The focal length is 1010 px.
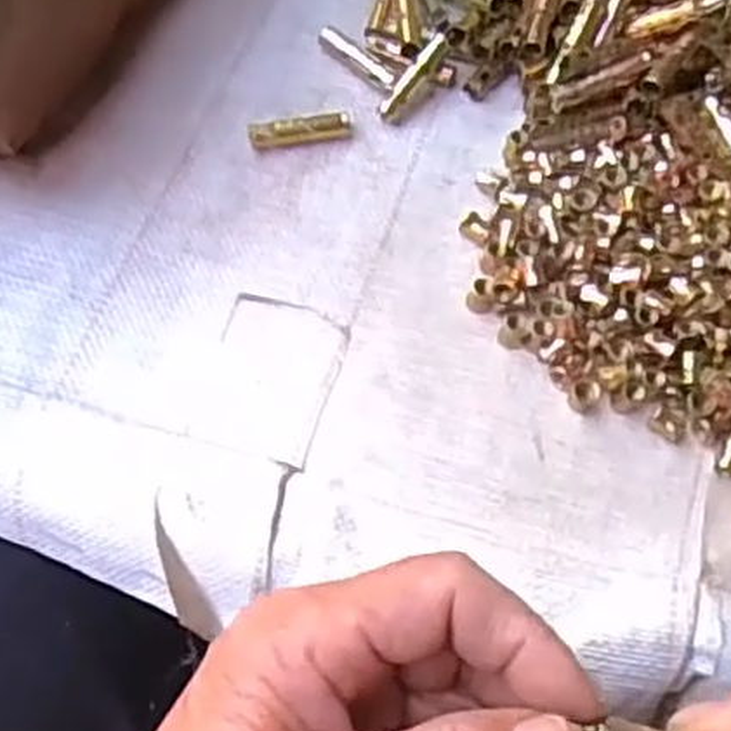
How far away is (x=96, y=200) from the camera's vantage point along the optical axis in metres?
0.380

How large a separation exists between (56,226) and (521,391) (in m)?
0.181

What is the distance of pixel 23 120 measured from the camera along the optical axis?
38.0 centimetres

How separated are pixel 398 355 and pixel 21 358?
0.132 m

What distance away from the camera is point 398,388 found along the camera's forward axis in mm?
348

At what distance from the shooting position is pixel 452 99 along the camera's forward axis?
408 millimetres

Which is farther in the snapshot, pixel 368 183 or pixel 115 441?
pixel 368 183

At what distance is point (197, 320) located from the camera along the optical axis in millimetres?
359

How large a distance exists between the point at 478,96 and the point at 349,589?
0.246 metres

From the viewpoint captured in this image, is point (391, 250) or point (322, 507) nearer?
point (322, 507)

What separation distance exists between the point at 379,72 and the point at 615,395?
0.536 ft

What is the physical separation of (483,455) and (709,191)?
137mm

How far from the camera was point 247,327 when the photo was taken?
0.359 m

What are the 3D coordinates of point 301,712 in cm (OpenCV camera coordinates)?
(-1.4, 7.3, 21.3)

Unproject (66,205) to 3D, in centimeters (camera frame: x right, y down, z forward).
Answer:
(-11.3, -6.0, 37.8)

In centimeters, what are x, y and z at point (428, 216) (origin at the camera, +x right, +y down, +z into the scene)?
(2.4, -5.7, 38.4)

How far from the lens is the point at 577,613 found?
1.014 feet

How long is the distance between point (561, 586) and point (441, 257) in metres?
0.127

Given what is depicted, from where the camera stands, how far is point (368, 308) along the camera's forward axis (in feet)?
1.190

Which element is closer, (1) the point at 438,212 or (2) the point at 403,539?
(2) the point at 403,539

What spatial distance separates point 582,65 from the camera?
0.384m
